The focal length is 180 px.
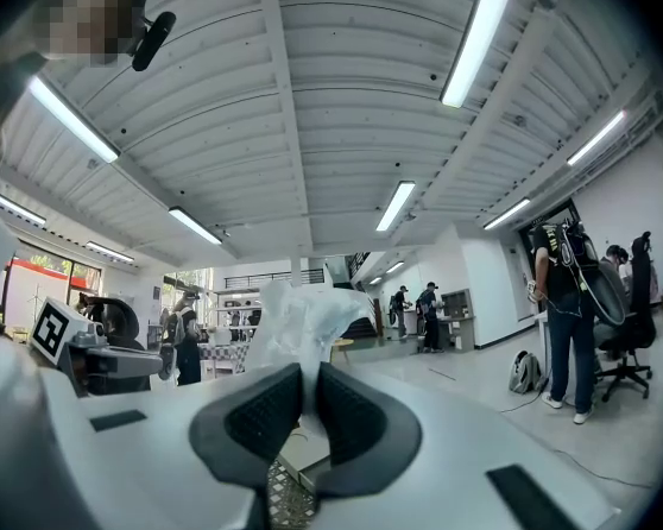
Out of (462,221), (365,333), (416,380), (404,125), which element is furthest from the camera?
(365,333)

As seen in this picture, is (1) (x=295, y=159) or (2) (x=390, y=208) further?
(2) (x=390, y=208)

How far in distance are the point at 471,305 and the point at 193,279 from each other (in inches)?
262.64

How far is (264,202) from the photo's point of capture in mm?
2550

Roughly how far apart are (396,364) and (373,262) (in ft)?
8.943

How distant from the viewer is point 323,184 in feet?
7.947

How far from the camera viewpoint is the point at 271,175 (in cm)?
209.5

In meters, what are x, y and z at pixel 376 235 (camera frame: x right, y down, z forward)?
(1.049, -0.688, 4.183)

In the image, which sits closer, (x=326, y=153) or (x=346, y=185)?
(x=326, y=153)

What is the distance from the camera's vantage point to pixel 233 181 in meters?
2.032

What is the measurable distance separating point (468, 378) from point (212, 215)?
453.9 centimetres

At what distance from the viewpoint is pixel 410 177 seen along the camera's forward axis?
241.2cm

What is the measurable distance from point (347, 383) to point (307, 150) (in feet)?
7.369

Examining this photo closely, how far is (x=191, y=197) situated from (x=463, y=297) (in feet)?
17.173

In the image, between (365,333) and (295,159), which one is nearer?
(295,159)

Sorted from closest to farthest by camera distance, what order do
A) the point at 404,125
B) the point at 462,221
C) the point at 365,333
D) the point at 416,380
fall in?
the point at 404,125 < the point at 416,380 < the point at 462,221 < the point at 365,333

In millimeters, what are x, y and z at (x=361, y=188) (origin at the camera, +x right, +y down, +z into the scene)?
(459, -1138, 2574)

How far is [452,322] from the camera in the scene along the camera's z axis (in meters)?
3.455

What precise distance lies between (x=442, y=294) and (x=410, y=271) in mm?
1181

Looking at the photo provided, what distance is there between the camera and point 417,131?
1.683 metres

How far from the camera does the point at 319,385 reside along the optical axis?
9.3cm

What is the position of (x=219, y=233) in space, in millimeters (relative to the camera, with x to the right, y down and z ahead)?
(-2155, -638, 3070)

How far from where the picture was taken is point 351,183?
2.466 m
